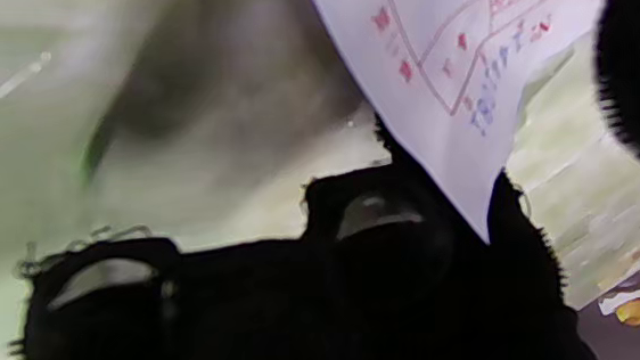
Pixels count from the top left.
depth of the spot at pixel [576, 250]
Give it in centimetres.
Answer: about 29.7 centimetres
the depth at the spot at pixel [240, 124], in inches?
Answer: about 4.2 inches
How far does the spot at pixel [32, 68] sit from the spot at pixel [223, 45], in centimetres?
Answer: about 2.3 centimetres
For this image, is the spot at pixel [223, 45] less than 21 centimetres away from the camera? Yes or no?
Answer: yes
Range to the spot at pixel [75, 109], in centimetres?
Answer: about 8.9 centimetres
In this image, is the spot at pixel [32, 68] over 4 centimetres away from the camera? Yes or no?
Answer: yes
